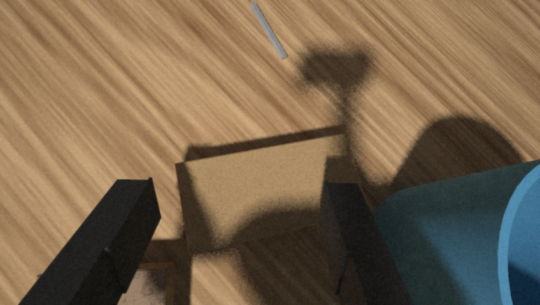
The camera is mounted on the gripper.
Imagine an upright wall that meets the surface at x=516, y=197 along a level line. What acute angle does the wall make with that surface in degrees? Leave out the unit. 90
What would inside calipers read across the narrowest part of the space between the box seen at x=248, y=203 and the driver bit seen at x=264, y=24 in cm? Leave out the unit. 6.5
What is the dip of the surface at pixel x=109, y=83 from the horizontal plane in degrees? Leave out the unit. 0
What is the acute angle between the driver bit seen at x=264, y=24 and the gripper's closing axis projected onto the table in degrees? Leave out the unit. 60
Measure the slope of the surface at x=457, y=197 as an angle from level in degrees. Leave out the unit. 89
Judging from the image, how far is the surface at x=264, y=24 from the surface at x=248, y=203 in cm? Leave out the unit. 12.6
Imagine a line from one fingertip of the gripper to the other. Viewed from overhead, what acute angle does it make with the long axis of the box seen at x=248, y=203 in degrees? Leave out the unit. 14
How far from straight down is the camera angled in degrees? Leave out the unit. 17
